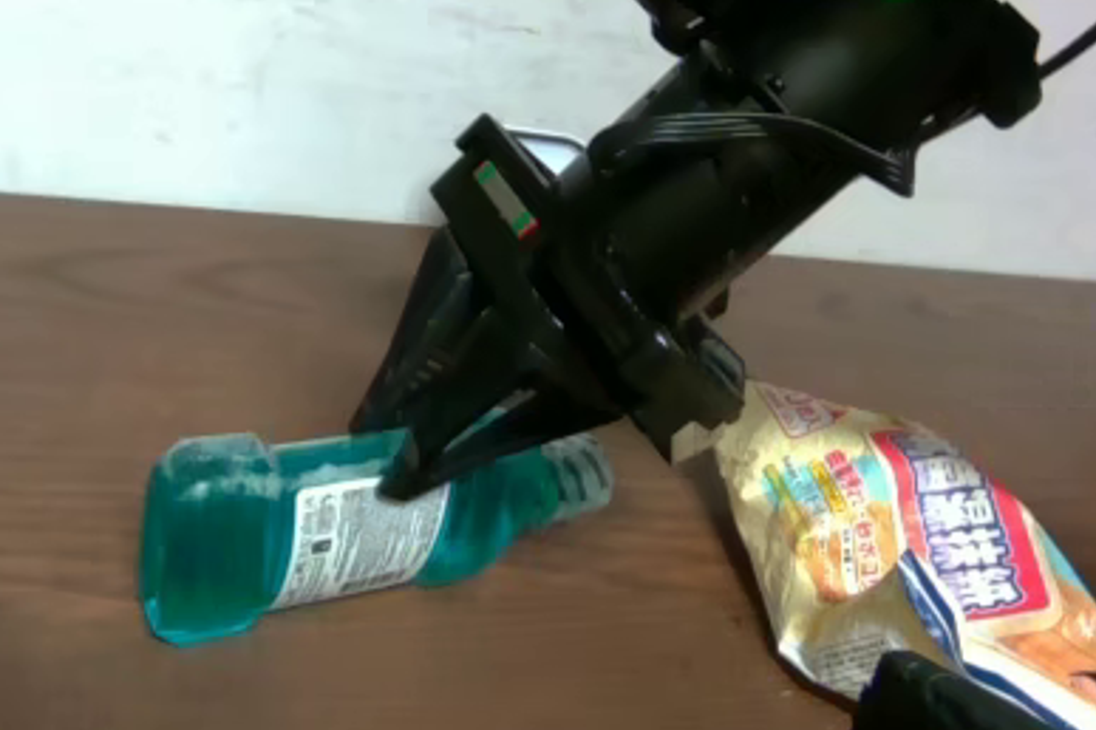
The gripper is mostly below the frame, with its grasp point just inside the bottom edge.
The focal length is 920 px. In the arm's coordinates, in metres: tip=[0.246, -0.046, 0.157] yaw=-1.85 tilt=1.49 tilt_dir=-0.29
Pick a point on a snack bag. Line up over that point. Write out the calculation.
Snack bag: at (904, 558)
Going straight down, the gripper lands: below the image
Offset right in the image ~ 0.210 m
Offset up in the image ~ 0.194 m
Image right, in the arm's axes = (cos(yaw), sin(yaw)) = (cos(-1.85), sin(-1.85)) = (-0.276, -0.961)
Image up, in the arm's axes = (-sin(yaw), cos(yaw)) = (0.961, -0.276)
Move = offset right * image right + offset up * image up = 0.210 * (-0.276, -0.961) + 0.194 * (0.961, -0.276) = (0.128, -0.255) m
Target = tip + move = (0.246, -0.046) + (0.128, -0.255) = (0.374, -0.301) m
Distance to move = sqrt(0.128**2 + (-0.255)**2) = 0.285 m
Lined up before the move (within 0.02 m)? 0.285 >= 0.02, so no
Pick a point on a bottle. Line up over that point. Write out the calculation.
Bottle: at (276, 533)
Going straight down, the gripper lands: below the image
Offset right in the image ~ -0.020 m
Offset up in the image ~ 0.159 m
Image right, in the arm's axes = (cos(yaw), sin(yaw)) = (cos(-1.85), sin(-1.85)) = (-0.276, -0.961)
Image up, in the arm's axes = (-sin(yaw), cos(yaw)) = (0.961, -0.276)
Move = offset right * image right + offset up * image up = -0.020 * (-0.276, -0.961) + 0.159 * (0.961, -0.276) = (0.158, -0.025) m
Target = tip + move = (0.246, -0.046) + (0.158, -0.025) = (0.404, -0.071) m
Distance to move = sqrt(0.158**2 + (-0.025)**2) = 0.160 m
Lined up before the move (within 0.02 m)? 0.160 >= 0.02, so no
